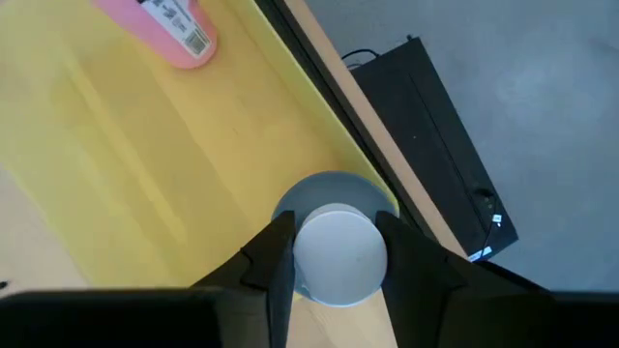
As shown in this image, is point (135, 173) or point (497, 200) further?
point (497, 200)

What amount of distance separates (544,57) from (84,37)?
4.588ft

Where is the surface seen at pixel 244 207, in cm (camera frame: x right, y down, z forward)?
(-5.3, 2.9, 25.9)

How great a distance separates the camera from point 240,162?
0.258 meters

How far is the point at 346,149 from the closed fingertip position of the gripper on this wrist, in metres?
0.111

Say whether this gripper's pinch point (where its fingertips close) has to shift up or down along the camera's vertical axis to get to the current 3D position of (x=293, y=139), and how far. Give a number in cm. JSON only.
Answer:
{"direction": "up", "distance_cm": 4.5}

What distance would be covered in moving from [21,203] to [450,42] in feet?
4.100

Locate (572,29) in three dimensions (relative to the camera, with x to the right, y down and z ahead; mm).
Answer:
(961, -518, 1134)

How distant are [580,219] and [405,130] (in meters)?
1.037

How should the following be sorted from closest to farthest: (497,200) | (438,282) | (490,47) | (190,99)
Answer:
(438,282)
(190,99)
(497,200)
(490,47)

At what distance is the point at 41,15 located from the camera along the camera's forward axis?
254 millimetres

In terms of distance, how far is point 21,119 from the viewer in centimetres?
25.5

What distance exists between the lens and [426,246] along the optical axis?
7.8 cm

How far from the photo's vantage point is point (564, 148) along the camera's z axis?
1141 millimetres

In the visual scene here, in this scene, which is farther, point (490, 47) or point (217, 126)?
point (490, 47)

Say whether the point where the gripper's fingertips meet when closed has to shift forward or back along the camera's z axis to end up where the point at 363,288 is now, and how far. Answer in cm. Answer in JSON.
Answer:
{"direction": "back", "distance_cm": 2.1}

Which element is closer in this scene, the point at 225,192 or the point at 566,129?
the point at 225,192

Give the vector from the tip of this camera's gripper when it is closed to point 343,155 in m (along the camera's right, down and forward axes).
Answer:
(0.017, -0.032, 0.137)

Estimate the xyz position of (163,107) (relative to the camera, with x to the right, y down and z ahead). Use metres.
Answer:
(-0.118, -0.053, 0.257)

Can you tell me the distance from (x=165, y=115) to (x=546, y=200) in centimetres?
134.0

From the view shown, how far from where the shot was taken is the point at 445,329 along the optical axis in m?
0.061

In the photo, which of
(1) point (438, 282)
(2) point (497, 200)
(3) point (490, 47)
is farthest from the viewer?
(3) point (490, 47)

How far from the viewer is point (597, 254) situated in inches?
45.23

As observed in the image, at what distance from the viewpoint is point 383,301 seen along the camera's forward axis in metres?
0.263

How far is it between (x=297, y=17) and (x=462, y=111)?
1.050 metres

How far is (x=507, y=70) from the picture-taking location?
113.2 centimetres

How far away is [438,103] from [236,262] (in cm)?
58.5
